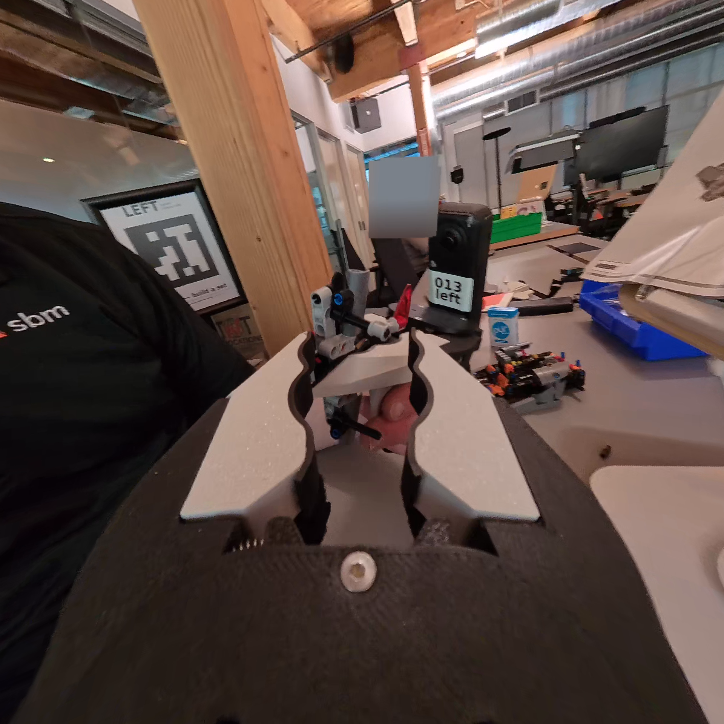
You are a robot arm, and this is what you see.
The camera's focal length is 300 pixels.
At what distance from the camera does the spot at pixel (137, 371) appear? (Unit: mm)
284 mm
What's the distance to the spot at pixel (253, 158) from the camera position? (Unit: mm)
600 mm
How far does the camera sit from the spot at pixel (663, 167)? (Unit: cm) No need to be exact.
465 cm
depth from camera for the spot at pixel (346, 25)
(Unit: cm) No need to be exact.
388 cm
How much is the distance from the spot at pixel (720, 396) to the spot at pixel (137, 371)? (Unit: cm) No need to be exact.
61 cm
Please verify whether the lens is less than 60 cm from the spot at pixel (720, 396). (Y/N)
Y
